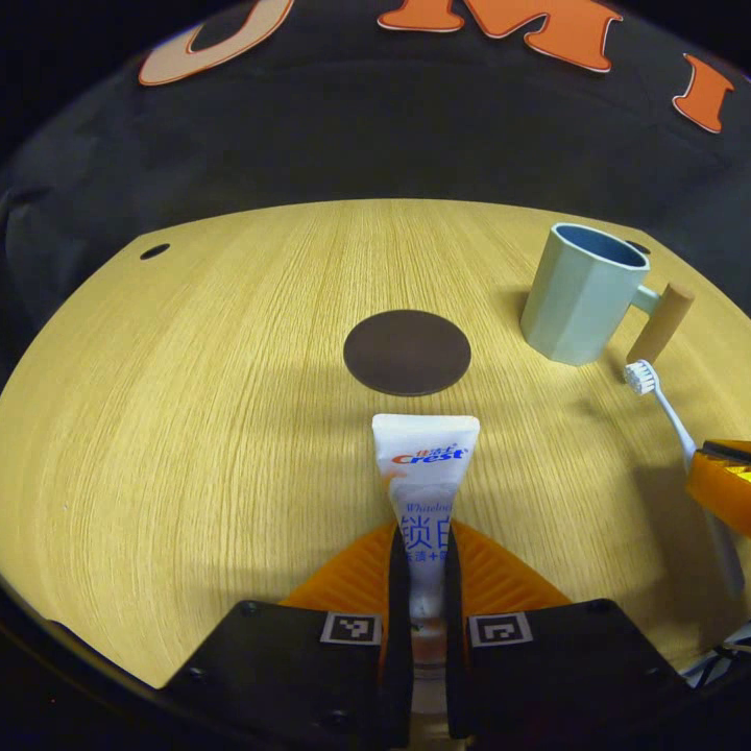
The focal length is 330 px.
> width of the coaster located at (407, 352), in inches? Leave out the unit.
3
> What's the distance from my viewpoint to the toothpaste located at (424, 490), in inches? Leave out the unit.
5
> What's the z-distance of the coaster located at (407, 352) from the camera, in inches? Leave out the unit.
9
